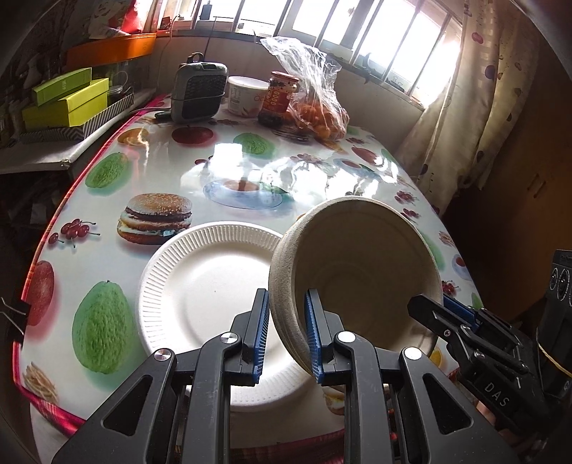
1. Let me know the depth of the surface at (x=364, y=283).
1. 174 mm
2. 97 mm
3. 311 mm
1. 174 mm
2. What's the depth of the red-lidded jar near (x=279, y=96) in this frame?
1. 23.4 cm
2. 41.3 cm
2. 41.3 cm
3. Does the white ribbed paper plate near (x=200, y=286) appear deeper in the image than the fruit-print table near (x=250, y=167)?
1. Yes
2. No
2. No
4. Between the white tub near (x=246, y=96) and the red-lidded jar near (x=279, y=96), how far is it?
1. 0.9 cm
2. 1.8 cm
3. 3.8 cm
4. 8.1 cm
4. 8.1 cm
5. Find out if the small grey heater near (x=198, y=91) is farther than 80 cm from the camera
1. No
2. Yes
1. No
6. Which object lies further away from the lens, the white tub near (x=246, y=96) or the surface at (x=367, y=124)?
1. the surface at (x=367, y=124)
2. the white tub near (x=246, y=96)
1. the surface at (x=367, y=124)
